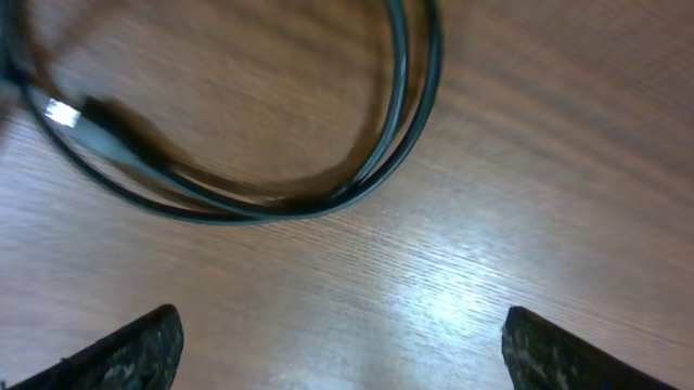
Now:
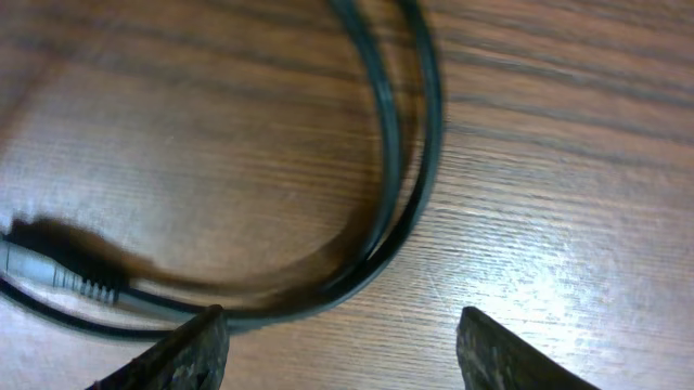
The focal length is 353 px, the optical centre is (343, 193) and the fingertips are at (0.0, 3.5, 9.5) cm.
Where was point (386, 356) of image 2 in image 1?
[351, 265]
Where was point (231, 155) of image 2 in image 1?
[276, 85]
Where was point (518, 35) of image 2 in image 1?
[497, 49]
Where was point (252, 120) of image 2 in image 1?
[298, 63]
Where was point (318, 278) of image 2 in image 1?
[316, 194]
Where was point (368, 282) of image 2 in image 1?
[353, 203]
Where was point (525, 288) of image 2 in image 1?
[459, 231]
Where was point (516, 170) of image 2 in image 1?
[475, 145]
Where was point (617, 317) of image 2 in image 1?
[515, 265]
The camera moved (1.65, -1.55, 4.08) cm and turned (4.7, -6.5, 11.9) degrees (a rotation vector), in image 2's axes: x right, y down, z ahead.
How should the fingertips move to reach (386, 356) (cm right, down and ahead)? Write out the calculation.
Same point in image 1: (351, 265)
Lens distortion: small
Corrected for the turn = (351, 265) rotated by (-4.7, 6.5, -11.9) degrees = (410, 289)
Disparity in y = 289 − 356 = -67 px
Pixels from centre = 289 − 193 = 96 px
Depth = (focal length × move down − pixels from centre × move ahead) ÷ disparity = (353 × (-1.55) − 96 × 4.08) ÷ (-67) = (-547.15 − 391.68) ÷ (-67) = -938.83 ÷ (-67) = 14.0 cm
Right of the camera = (x − centre x) × depth ÷ focal length = (386 − 343) × 14.0 ÷ 353 = 1.7 cm
Down from the camera = (y − centre y) × depth ÷ focal length = (356 − 193) × 14.0 ÷ 353 = 6.5 cm
Offset = (right, down, depth) − fingertips = (1.7, 6.5, 14.0) − (0.0, 3.5, 9.5) = (1.7, 3.0, 4.5) cm
Between the fingers? no
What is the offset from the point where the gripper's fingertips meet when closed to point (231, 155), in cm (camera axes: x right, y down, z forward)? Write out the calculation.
Same point in image 1: (276, 85)
Lens distortion: small
Corrected for the turn = (276, 85) rotated by (-4.7, 6.5, -11.9) degrees = (300, 129)
Disparity in x = 300 − 231 = 69 px
Pixels from centre = 300 − 343 = -43 px
Depth = (focal length × move right − pixels from centre × move ahead) ÷ disparity = (353 × 1.65 − (-43) × 4.08) ÷ 69 = (582.45 − (-175.44)) ÷ 69 = 757.89 ÷ 69 = 11.0 cm
Right of the camera = (x − centre x) × depth ÷ focal length = (231 − 343) × 11.0 ÷ 353 = -3.5 cm
Down from the camera = (y − centre y) × depth ÷ focal length = (155 − 193) × 11.0 ÷ 353 = -1.2 cm
Offset = (right, down, depth) − fingertips = (-3.5, -1.2, 11.0) − (0.0, 3.5, 9.5) = (-3.5, -4.7, 1.5) cm
Between the fingers? no
